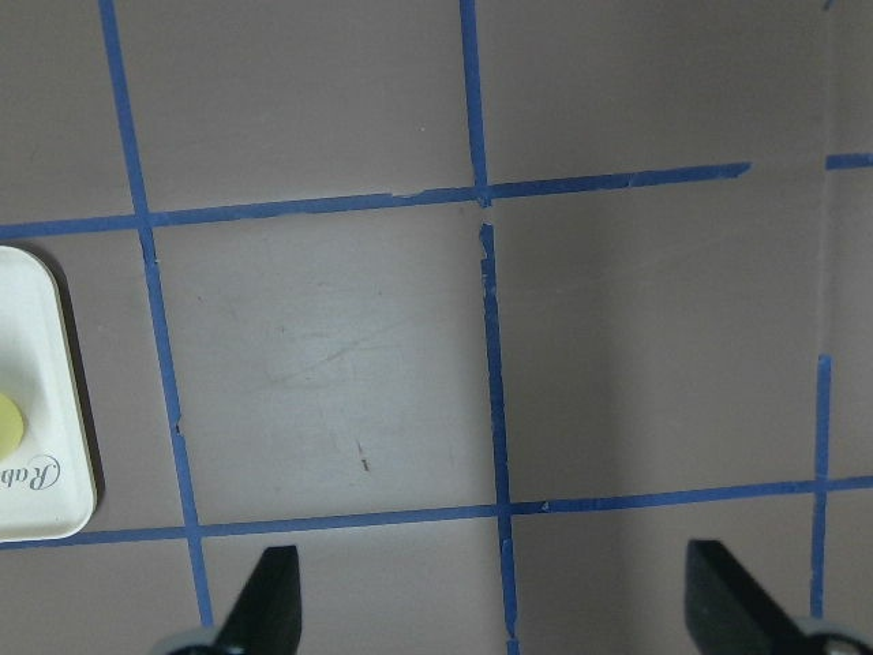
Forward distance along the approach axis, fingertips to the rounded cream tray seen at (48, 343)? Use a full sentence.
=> The forward distance from the fingertips along the gripper's pointing direction to the rounded cream tray seen at (48, 343) is 30.0 cm.
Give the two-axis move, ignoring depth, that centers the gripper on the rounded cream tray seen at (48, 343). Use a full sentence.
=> The alignment correction needed for the rounded cream tray seen at (48, 343) in the gripper frame is 30.0 cm to the left and 1.4 cm up.
